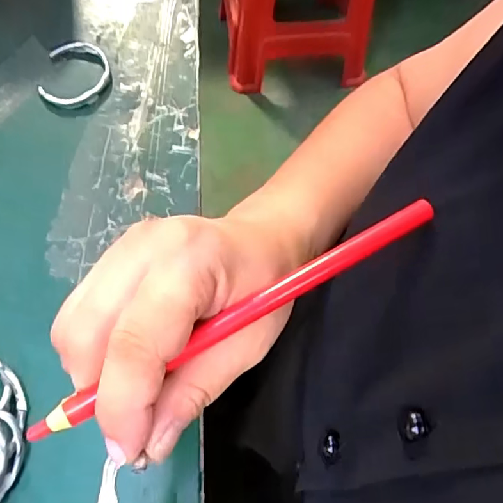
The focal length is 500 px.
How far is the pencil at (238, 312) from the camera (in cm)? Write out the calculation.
Opposite edges: (26, 436), (433, 208)
Actual size across the line of sight: about 16.8 cm
Size in the image = sqrt((433 - 26)^2 + (436 - 208)^2) = 467 px
Depth = focal length * actual size / size in the image = 500 * 16.8 / 467 = 18.0 cm
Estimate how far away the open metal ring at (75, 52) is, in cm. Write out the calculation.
Opposite edges: (37, 85), (109, 85)
Actual size across the line of sight: about 5.9 cm
Size in the image = 109 - 37 = 72 px
Depth = focal length * actual size / size in the image = 500 * 5.9 / 72 = 41.0 cm
